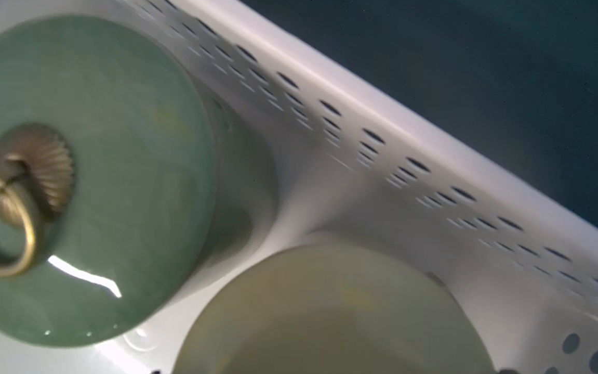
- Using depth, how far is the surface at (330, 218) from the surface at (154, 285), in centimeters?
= 9.4
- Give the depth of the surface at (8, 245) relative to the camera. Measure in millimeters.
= 84
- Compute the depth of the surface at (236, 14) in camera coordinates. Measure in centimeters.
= 8.8
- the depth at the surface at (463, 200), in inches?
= 3.8
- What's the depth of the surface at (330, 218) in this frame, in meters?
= 0.165
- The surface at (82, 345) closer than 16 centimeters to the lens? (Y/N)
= Y.
